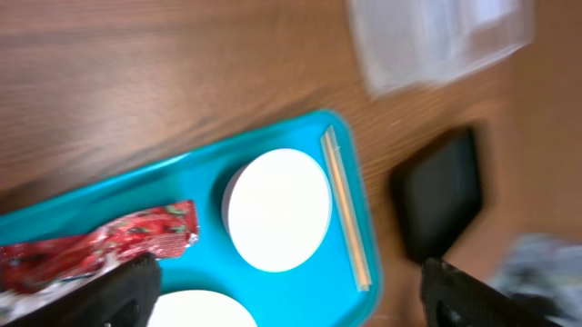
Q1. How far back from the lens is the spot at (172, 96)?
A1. 0.280 metres

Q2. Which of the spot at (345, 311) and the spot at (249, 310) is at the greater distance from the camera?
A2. The spot at (345, 311)

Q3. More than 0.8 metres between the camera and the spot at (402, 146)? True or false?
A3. False

